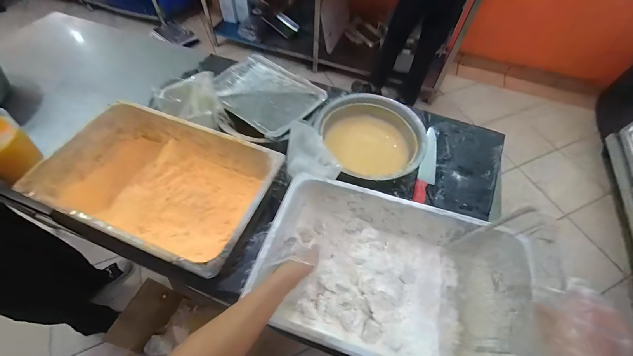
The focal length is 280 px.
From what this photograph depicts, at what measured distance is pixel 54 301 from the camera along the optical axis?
121.7 cm

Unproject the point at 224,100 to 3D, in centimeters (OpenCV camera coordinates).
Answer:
(-26.8, -22.5, 80.4)

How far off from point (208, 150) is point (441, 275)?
0.676 m

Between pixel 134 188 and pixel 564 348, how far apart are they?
91.0 centimetres

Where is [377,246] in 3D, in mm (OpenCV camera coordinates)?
(147, 166, 672)

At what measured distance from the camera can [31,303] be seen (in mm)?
1154

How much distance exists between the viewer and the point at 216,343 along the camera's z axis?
1.110ft

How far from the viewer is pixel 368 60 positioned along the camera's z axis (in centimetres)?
234.3

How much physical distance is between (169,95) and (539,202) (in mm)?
1805

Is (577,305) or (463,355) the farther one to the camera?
(463,355)

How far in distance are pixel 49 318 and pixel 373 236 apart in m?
1.497

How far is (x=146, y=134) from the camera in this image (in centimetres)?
84.1

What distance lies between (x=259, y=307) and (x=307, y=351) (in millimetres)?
992

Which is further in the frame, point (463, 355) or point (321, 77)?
point (321, 77)

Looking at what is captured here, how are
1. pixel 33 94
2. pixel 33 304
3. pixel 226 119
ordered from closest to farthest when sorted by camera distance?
pixel 226 119 < pixel 33 94 < pixel 33 304

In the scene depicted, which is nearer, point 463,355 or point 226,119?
point 463,355

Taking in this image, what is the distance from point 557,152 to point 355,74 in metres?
1.590

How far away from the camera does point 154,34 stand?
230.5 centimetres

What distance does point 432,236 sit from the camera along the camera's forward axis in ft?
2.199

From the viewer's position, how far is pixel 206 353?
1.066 ft

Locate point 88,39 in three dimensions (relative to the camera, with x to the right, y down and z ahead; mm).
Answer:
(-1168, -706, 1411)

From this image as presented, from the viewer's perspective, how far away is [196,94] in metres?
0.797

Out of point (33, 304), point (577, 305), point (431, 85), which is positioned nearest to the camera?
point (577, 305)
